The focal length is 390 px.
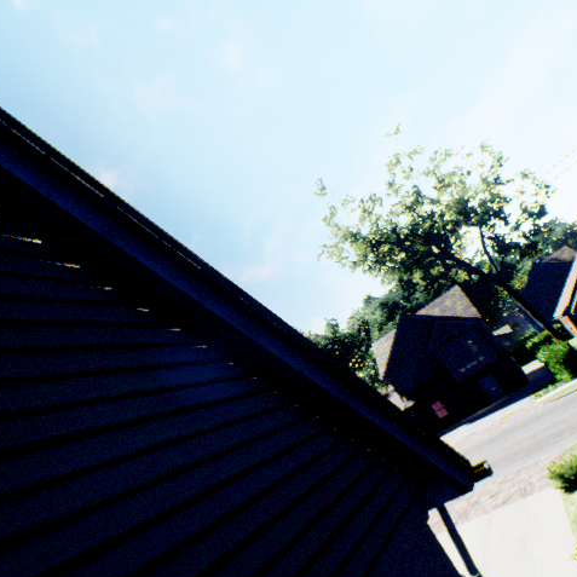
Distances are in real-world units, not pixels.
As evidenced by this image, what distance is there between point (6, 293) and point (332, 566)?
8.04ft

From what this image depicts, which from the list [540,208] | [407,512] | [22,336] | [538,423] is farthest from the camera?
[540,208]

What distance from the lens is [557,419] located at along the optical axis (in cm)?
1831

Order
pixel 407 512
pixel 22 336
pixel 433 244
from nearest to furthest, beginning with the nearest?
1. pixel 22 336
2. pixel 407 512
3. pixel 433 244

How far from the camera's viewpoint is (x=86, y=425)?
1738mm

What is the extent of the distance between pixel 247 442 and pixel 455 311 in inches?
1588

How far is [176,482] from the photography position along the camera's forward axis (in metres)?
1.89

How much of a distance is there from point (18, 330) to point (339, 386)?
2.25 metres

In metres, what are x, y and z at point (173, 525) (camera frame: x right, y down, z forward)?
(-0.55, 1.13, 1.72)

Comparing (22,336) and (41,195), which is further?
(41,195)

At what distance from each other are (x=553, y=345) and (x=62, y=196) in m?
32.7

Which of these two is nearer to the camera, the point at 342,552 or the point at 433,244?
the point at 342,552

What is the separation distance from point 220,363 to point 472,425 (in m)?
32.6

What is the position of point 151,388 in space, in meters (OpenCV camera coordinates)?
(-0.80, 0.59, 2.18)

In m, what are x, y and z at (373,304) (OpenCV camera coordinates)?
(16.82, 3.56, 78.62)

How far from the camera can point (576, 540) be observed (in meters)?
8.33

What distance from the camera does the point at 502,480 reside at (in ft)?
46.8

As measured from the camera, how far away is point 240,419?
2.59m

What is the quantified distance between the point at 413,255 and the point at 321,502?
85.4 ft

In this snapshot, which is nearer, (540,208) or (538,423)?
(538,423)

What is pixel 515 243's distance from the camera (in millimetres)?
27785

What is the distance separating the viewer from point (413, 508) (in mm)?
3596

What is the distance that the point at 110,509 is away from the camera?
1562 millimetres
